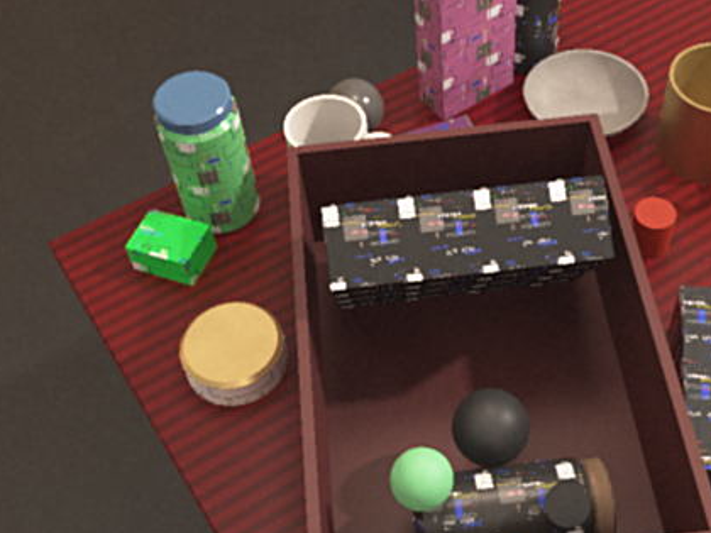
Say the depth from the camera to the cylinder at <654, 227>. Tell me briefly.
It's 0.890 m away.
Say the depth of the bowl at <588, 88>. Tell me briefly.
It's 1.053 m away.
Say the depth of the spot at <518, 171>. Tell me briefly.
It's 0.910 m away.
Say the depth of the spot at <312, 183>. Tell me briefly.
It's 0.903 m away.
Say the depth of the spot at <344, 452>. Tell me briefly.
It's 0.832 m away.
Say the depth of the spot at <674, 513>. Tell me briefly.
It's 0.729 m away.
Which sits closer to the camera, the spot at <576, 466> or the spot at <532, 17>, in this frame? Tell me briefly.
The spot at <576, 466> is the nearer one.
